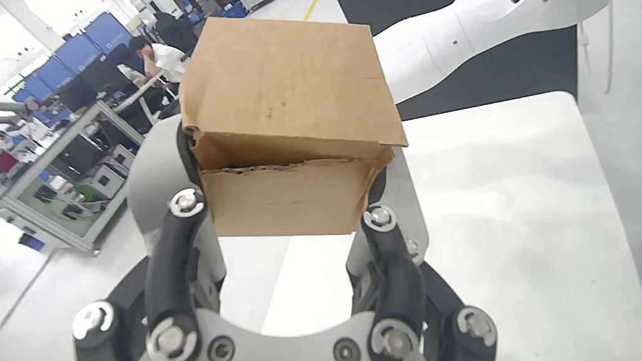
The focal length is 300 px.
Find the true width of the cardboard seen at (292, 124).
(a) 2.7 cm
(b) 5.4 cm
(c) 3.8 cm
(d) 7.6 cm
(d) 7.6 cm

How far into the scene is the cardboard seen at (292, 124), counting from the camera?
(a) 3.0 cm
(b) 5.5 cm
(c) 10.1 cm
(d) 1.6 cm
(c) 10.1 cm

